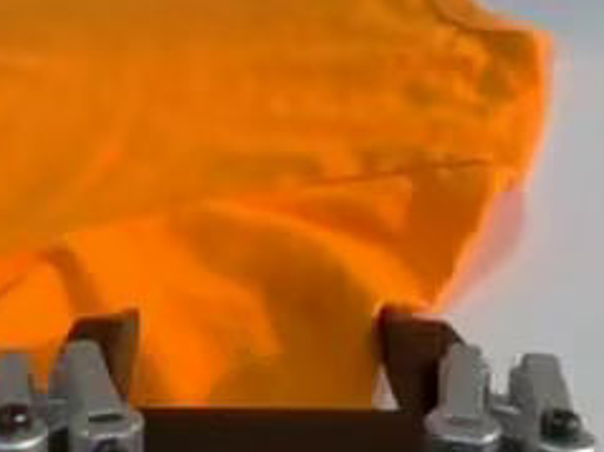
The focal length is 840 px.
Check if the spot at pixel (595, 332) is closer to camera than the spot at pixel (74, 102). yes
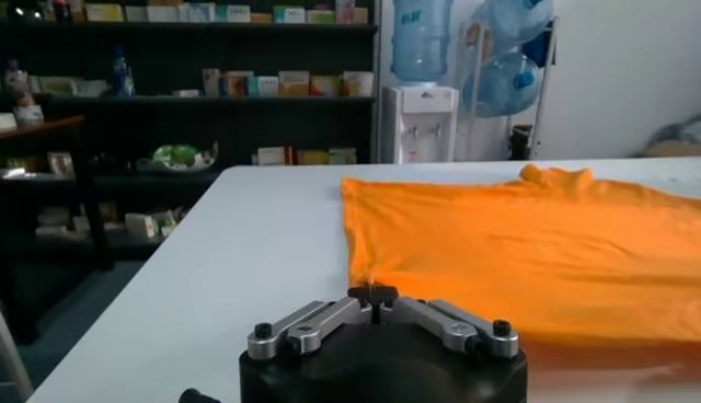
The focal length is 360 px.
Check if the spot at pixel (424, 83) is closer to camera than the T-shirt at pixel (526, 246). no
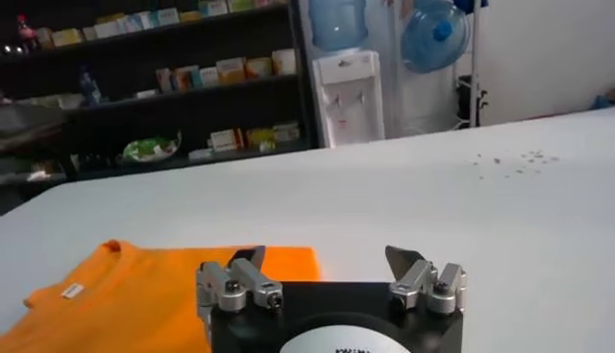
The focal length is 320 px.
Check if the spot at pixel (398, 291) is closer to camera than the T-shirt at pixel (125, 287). yes
